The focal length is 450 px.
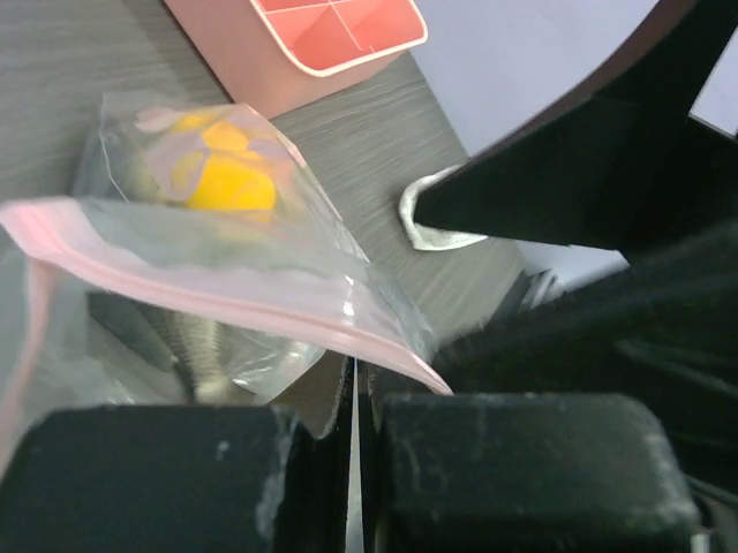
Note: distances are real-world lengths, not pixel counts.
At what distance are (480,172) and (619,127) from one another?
0.04m

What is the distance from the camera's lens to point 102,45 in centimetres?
31.5

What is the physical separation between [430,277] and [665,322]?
1.373ft

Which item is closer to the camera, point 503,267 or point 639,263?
point 639,263

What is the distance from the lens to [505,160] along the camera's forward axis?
148mm

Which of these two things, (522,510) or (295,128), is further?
(295,128)

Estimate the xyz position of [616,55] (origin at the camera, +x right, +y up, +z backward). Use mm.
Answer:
(77, 70, -141)

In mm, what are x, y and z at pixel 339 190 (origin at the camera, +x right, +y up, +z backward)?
(-30, 85, -438)

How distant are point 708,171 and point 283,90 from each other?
30.4 cm

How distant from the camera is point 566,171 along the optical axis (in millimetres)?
149

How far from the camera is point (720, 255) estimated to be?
0.246 feet

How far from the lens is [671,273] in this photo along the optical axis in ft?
0.26

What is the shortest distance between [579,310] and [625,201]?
0.09 metres

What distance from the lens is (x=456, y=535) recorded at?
0.03 metres

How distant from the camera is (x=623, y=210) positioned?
15.8 cm

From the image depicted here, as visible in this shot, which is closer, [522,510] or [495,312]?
[522,510]

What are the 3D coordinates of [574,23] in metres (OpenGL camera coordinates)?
(0.251, 0.313, -0.549)

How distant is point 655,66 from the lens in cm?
13.0

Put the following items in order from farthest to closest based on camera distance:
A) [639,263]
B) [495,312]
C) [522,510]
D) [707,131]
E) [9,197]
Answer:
[495,312]
[9,197]
[707,131]
[639,263]
[522,510]

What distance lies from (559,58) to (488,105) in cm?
10.8

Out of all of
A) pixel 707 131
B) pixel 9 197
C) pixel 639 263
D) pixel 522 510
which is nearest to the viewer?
pixel 522 510

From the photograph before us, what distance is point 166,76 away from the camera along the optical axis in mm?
343
